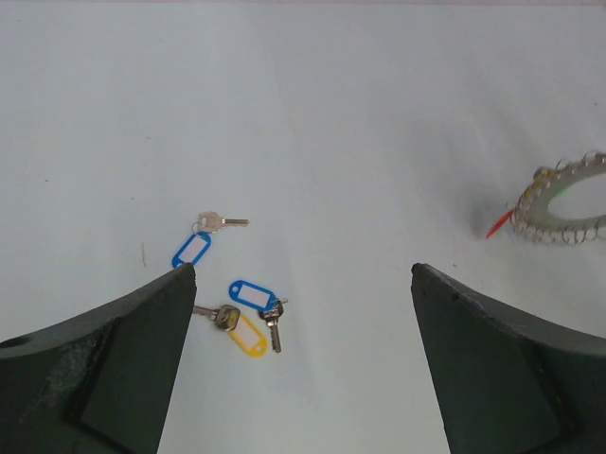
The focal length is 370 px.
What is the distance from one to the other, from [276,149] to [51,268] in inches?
10.54

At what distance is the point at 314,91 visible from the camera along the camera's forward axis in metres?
0.503

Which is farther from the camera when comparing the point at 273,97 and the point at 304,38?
the point at 304,38

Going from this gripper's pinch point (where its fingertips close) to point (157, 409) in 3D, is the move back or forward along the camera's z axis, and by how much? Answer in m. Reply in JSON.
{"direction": "back", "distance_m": 0.036}

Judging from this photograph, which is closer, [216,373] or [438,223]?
[216,373]

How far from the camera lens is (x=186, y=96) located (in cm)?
46.6

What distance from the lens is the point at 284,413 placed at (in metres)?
0.333

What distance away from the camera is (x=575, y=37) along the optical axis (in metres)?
0.644

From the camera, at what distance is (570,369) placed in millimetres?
61

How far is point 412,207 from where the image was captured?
0.447 m

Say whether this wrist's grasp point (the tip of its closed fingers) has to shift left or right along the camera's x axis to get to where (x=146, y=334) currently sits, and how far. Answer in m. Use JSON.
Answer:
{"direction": "left", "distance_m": 0.044}

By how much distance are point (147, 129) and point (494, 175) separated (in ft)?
1.456

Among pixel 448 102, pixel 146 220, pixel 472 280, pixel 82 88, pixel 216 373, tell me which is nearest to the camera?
pixel 216 373

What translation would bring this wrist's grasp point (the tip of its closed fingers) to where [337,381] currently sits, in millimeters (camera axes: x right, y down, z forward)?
(32, 127, 202)

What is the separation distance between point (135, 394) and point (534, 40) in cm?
77.4

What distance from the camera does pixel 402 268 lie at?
41.1 centimetres

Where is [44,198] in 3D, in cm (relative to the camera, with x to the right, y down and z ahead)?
(-27.3, -3.3, 38.3)

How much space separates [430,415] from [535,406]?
32.4 cm

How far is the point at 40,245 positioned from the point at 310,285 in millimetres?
271

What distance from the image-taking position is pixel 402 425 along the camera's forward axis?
0.344m

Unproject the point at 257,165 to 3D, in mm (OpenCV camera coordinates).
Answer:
(-58, -77, 439)

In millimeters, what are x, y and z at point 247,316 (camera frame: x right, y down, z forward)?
(-58, 85, 363)

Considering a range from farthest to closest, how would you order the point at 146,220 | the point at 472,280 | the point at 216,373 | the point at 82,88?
the point at 82,88, the point at 472,280, the point at 146,220, the point at 216,373

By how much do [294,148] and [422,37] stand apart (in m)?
0.313

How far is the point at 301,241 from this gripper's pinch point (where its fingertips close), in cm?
25.7

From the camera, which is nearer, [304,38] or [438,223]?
[438,223]

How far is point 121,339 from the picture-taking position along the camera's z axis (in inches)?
3.56
